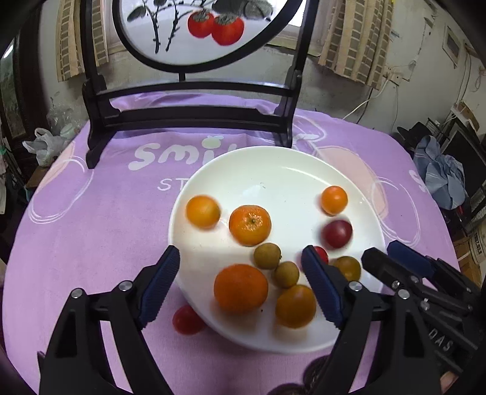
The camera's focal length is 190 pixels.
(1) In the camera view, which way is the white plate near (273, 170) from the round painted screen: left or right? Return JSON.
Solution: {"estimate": "right"}
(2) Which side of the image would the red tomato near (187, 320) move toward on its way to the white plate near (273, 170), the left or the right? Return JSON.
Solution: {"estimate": "right"}
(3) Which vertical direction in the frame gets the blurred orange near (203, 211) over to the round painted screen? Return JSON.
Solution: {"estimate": "up"}
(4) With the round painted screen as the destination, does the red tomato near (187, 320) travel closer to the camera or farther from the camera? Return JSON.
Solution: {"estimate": "farther"}
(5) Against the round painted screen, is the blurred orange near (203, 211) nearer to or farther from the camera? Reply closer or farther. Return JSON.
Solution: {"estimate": "closer"}
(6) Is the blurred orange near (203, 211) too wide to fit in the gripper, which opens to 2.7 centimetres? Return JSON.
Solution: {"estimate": true}
